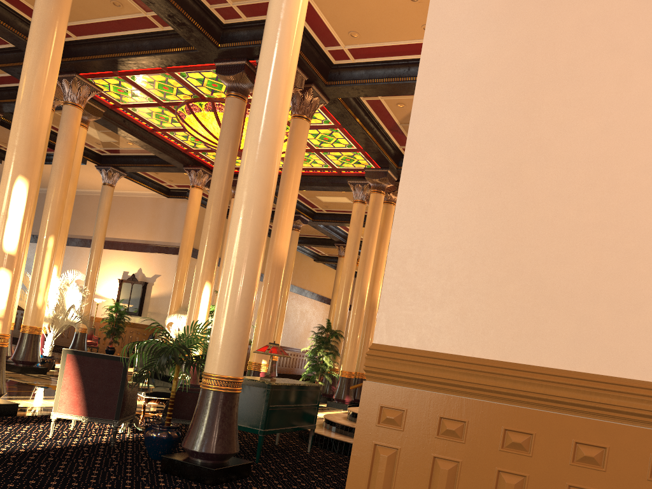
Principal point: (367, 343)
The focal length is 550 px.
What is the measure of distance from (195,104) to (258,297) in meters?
13.1

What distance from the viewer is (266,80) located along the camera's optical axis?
4.99 meters

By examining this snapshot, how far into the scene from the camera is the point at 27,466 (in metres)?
4.44

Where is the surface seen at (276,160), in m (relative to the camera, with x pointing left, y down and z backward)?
(0.88, -1.67, -5.06)

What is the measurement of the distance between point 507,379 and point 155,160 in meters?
16.2

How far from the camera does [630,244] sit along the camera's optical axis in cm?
251

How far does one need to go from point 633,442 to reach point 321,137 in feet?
39.0

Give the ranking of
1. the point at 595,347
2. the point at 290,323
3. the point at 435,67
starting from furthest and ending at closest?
the point at 290,323, the point at 435,67, the point at 595,347

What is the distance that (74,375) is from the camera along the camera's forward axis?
5.51m

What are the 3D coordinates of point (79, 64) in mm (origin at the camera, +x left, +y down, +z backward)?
(5493, -5210, -10356)

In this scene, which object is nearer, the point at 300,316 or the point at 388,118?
the point at 388,118

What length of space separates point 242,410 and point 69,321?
26.8 feet

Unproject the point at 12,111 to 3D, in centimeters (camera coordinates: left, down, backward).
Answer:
(873, -560, -1341)

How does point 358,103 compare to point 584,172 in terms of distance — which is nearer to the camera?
point 584,172

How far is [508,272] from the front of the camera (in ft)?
8.86

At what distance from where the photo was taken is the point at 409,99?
10393 millimetres

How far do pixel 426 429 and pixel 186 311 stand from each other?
14040 mm

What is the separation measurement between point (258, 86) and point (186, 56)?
18.2 feet

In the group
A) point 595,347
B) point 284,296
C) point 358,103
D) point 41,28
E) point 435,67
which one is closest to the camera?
point 595,347

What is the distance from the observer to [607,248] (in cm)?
254

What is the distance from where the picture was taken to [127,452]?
5.45m

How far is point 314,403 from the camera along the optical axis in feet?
22.6

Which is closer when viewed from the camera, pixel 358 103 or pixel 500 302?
pixel 500 302
